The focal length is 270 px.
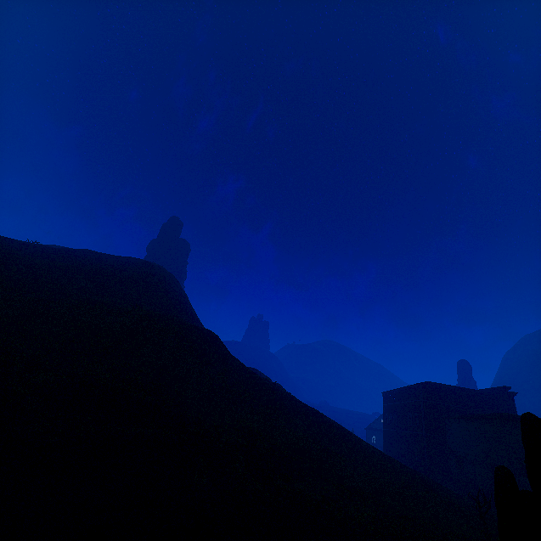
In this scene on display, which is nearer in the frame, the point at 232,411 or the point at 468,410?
the point at 232,411

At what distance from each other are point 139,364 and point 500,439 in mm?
32768

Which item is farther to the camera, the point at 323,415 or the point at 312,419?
the point at 323,415

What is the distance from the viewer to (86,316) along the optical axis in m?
20.7

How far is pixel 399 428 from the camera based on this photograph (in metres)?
42.6

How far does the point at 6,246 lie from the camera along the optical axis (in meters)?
31.2

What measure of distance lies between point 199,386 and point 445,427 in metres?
33.2

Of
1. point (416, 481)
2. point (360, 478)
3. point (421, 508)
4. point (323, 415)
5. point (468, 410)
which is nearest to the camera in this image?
point (421, 508)

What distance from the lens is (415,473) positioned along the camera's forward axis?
2366 centimetres

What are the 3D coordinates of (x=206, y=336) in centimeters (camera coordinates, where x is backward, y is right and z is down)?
(-2807, -660, 686)

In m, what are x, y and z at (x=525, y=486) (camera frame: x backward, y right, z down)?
(-23.42, 21.93, 18.59)

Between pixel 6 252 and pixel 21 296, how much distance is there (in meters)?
13.2

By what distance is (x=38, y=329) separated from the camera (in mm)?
17040

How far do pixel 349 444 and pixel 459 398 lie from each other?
21.9m

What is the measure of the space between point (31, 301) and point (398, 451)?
50.3 m

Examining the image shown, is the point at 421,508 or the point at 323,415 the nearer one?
the point at 421,508

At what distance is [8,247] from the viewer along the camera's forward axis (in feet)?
103

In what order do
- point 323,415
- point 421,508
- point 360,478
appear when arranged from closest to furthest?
point 421,508 → point 360,478 → point 323,415

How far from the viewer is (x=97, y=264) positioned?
3555 centimetres

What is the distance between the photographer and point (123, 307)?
84.0ft

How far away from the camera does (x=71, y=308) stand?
2184 cm

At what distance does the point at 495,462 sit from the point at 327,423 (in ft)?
51.9

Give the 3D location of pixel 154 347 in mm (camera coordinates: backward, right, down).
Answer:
(-21110, -9062, 6020)
